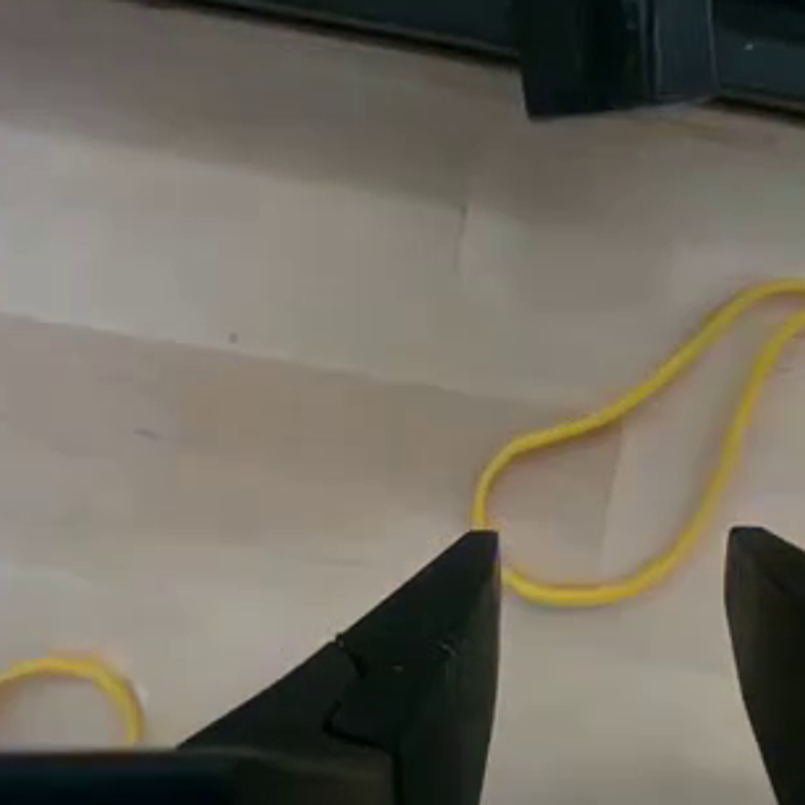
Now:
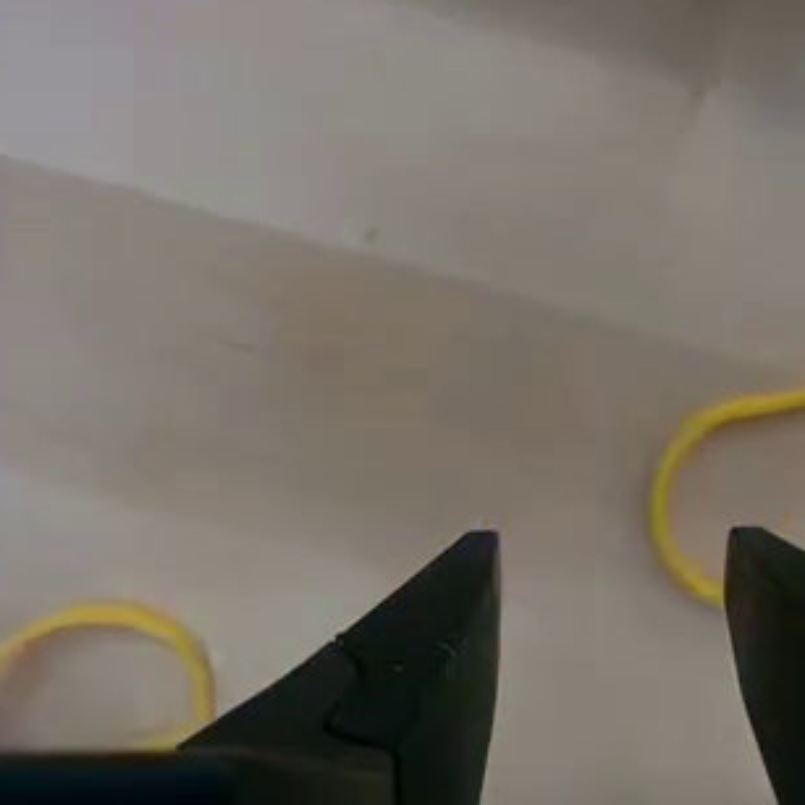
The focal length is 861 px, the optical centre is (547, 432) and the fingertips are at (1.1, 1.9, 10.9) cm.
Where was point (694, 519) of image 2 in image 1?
[516, 533]
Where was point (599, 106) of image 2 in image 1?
[391, 229]
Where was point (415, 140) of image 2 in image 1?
[259, 263]
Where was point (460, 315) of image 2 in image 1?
[311, 392]
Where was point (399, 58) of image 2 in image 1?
[240, 206]
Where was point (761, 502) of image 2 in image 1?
[566, 513]
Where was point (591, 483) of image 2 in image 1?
[429, 513]
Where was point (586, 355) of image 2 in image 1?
[410, 412]
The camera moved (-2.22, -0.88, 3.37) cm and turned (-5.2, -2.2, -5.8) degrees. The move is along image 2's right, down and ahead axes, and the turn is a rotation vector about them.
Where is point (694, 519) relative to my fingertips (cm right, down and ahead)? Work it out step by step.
In image 1: (516, 533)
Lens distortion: small
With the camera's turn undone = (516, 533) rotated by (5.2, 2.2, 5.8) degrees = (543, 453)
Disparity in x = 543 - 694 = -151 px
Pixels from centre = 543 - 547 = -4 px
Depth = (focal length × move right - pixels from centre × move ahead) / disparity = (861 × (-2.22) - (-4) × 3.37) / (-151) = (-1911.42 - (-13.48)) / (-151) = -1897.94 / (-151) = 12.6 cm
Right of the camera = (x - centre x) × depth / focal length = (694 - 547) × 12.6 / 861 = 2.2 cm
Down from the camera = (y - centre y) × depth / focal length = (519 - 432) × 12.6 / 861 = 1.3 cm
From the fingertips = (right, down, depth) - fingertips = (2.2, 1.3, 12.6) - (1.1, 1.9, 10.9) = (1.1, -0.6, 1.7) cm
Is that point where the fingertips would close? no
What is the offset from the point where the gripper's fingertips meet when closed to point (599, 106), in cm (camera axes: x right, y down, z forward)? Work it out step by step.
In image 1: (391, 229)
Lens distortion: small
With the camera's turn undone = (391, 229) rotated by (5.2, 2.2, 5.8) degrees = (447, 133)
Disparity in x = 447 - 599 = -152 px
Pixels from centre = 447 - 547 = -100 px
Depth = (focal length × move right - pixels from centre × move ahead) / disparity = (861 × (-2.22) - (-100) × 3.37) / (-152) = (-1911.42 - (-337)) / (-152) = -1574.42 / (-152) = 10.4 cm
Right of the camera = (x - centre x) × depth / focal length = (599 - 547) × 10.4 / 861 = 0.6 cm
Down from the camera = (y - centre y) × depth / focal length = (106 - 432) × 10.4 / 861 = -3.9 cm
From the fingertips = (right, down, depth) - fingertips = (0.6, -3.9, 10.4) - (1.1, 1.9, 10.9) = (-0.5, -5.8, -0.5) cm
Is that point where the fingertips would close? no
